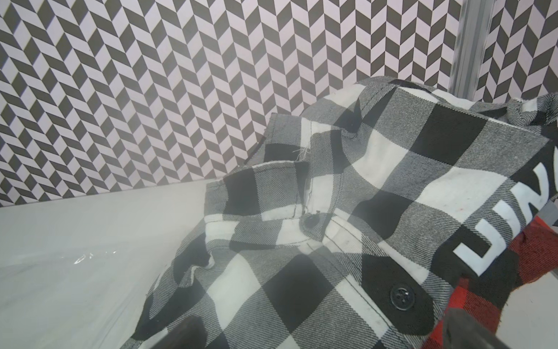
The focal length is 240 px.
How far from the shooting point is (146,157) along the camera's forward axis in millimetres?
471

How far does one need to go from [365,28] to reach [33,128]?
0.574 meters

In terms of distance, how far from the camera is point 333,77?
0.415m

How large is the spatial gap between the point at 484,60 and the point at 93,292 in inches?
23.89

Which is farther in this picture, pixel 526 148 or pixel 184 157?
pixel 184 157

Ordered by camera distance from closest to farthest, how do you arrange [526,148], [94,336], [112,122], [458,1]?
[526,148] → [94,336] → [458,1] → [112,122]

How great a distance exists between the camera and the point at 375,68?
408mm

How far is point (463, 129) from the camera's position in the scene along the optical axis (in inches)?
6.70

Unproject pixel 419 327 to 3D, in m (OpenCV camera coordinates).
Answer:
(0.076, 0.077, 0.125)

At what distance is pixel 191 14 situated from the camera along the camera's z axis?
371 millimetres

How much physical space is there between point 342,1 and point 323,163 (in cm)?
28.0

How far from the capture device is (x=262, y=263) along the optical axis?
175mm

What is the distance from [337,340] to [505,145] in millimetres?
160

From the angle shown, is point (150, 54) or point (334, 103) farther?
point (150, 54)

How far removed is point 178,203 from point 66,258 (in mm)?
146

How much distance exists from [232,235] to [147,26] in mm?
344

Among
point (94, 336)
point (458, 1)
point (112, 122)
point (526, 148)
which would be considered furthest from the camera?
point (112, 122)

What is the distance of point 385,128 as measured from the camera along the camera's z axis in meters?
0.200

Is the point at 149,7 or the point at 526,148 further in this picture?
the point at 149,7

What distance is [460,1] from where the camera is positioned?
358 millimetres

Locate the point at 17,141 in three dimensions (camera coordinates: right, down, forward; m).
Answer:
(-0.448, -0.051, 0.445)

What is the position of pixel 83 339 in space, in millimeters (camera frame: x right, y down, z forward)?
(-176, 139, 226)

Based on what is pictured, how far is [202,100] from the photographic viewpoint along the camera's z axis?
42.9 centimetres
